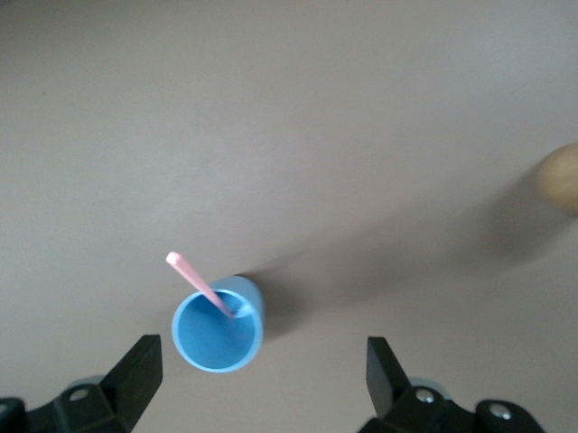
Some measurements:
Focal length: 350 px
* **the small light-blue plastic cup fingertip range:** 0.219 m
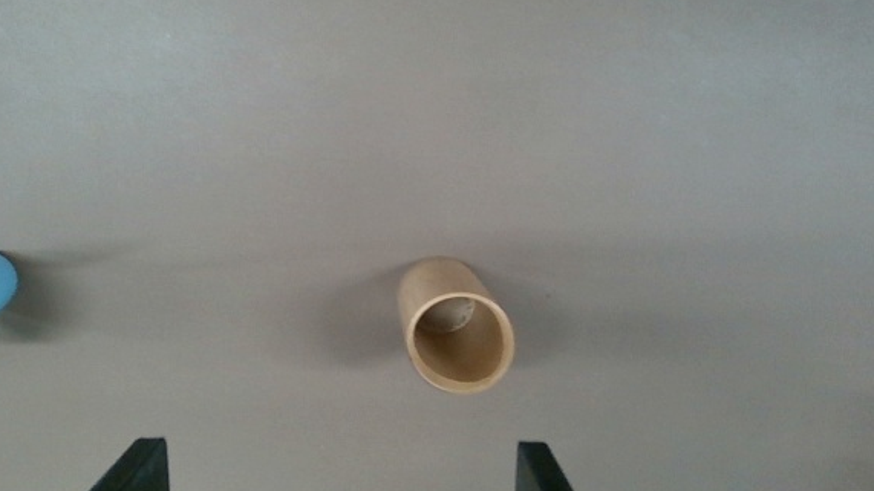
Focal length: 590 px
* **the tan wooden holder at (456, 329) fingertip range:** 0.396 m
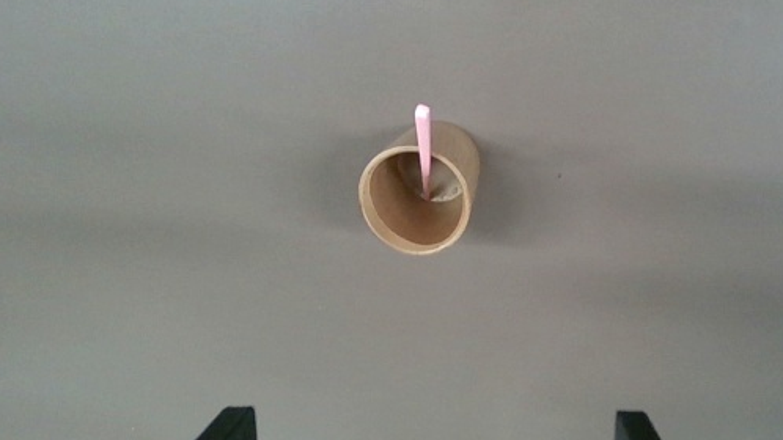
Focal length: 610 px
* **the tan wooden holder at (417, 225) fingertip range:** 0.326 m
